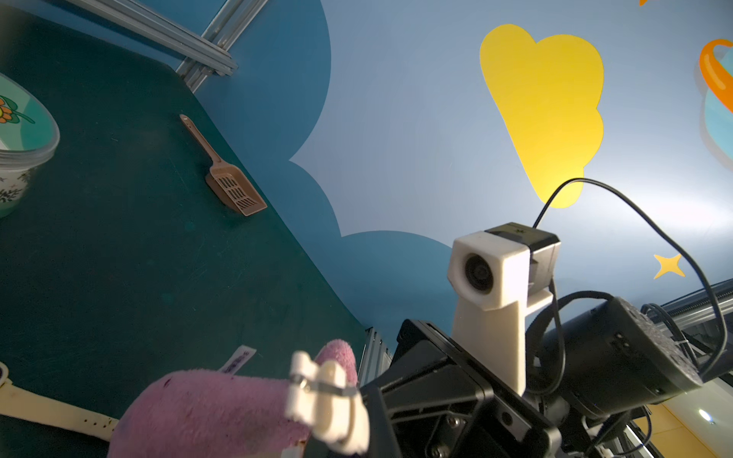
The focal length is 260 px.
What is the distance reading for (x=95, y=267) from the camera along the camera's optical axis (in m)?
0.258

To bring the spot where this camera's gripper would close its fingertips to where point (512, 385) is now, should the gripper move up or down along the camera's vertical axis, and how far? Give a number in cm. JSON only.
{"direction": "down", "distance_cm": 2.3}

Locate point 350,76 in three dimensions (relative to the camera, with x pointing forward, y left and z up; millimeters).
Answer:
(530, 23, 336)

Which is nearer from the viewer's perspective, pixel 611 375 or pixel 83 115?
pixel 611 375

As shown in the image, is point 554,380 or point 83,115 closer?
point 554,380

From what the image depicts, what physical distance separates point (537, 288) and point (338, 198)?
0.517 meters

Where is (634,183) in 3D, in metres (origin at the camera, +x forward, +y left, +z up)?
(0.504, -0.538, 0.124)

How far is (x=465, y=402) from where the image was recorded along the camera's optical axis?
0.141 m

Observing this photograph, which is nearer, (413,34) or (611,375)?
(611,375)

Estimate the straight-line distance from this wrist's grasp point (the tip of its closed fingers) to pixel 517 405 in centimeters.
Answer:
10.1

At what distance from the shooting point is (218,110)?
0.593 meters

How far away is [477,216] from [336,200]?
1.080ft

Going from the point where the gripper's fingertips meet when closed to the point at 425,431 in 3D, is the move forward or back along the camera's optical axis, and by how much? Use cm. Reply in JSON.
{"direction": "forward", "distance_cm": 4.7}

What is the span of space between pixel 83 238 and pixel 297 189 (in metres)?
0.405

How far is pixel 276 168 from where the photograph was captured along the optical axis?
61.6 cm

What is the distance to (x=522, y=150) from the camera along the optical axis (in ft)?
1.703

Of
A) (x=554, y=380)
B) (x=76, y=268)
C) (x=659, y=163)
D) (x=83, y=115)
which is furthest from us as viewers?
(x=659, y=163)

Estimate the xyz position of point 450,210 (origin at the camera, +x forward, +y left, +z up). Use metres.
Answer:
(0.582, -0.203, 0.084)

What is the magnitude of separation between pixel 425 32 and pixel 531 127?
0.267 meters

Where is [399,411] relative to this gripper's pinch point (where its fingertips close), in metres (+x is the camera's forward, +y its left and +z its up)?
(0.036, -0.019, -0.027)

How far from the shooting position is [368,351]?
0.628 m

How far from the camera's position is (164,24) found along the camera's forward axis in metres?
0.407

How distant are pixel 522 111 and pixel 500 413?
54.4 centimetres

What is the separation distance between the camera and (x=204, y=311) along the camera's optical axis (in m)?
0.332

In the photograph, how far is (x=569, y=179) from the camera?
47.7cm

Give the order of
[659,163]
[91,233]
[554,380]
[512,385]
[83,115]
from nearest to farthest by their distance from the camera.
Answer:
1. [512,385]
2. [554,380]
3. [91,233]
4. [83,115]
5. [659,163]

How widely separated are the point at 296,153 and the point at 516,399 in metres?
0.591
